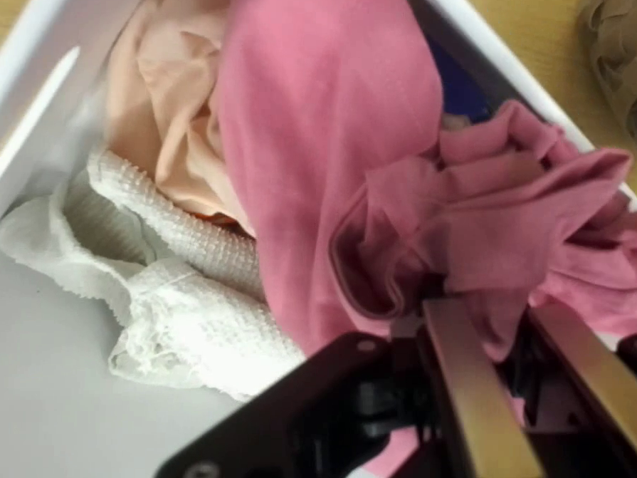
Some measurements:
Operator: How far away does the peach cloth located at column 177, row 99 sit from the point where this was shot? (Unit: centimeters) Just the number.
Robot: 27.5
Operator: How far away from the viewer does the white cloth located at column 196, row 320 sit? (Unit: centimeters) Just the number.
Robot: 28.8
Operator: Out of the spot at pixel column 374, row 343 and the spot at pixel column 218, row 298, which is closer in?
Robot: spot at pixel column 374, row 343
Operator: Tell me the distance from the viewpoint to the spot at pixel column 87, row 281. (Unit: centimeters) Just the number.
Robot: 31.0
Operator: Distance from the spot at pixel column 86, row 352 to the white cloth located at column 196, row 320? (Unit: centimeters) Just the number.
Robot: 8.5
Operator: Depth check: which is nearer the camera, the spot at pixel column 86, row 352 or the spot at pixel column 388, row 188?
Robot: spot at pixel column 388, row 188
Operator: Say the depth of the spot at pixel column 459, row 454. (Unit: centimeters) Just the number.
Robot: 7.9
